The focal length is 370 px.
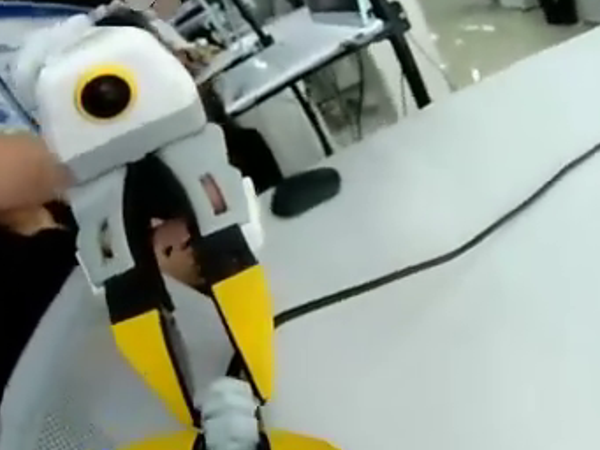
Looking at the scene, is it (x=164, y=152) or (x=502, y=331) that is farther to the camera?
(x=502, y=331)

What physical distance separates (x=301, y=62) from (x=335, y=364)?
0.406 meters

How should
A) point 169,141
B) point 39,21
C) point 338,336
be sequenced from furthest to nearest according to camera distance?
point 39,21
point 338,336
point 169,141

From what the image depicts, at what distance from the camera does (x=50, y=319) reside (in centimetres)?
23.4

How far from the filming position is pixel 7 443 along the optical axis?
0.150 metres

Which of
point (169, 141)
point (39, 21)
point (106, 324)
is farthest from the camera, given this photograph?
point (39, 21)

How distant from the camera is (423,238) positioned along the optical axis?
354mm

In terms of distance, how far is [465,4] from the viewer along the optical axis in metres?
3.719

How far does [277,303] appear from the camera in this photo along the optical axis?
1.216ft

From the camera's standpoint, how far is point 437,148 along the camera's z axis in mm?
459

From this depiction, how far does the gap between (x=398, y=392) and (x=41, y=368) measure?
0.261 meters

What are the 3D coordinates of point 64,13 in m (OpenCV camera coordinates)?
(-2.376, -2.412, 2.969)

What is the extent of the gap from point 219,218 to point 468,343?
207 millimetres

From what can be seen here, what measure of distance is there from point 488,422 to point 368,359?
111 millimetres

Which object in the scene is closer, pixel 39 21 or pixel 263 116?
pixel 263 116

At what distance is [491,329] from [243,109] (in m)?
0.419

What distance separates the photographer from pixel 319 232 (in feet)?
1.415

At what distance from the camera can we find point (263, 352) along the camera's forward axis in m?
0.140

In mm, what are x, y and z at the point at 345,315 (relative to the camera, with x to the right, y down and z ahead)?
(42, 79, 322)

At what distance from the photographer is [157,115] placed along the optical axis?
0.429 ft

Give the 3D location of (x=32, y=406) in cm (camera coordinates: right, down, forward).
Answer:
(-17.7, 12.5, 18.3)

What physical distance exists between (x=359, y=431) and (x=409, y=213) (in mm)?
233

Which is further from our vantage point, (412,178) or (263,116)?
(263,116)
